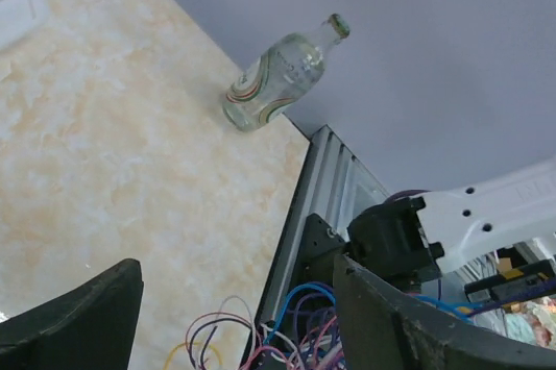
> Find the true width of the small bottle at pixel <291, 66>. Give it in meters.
~0.063 meters.
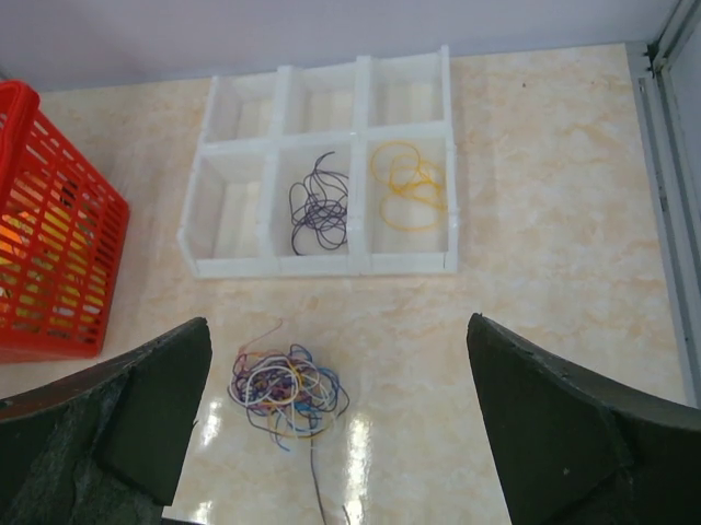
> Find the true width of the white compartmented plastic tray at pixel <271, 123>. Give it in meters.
~0.360 meters.
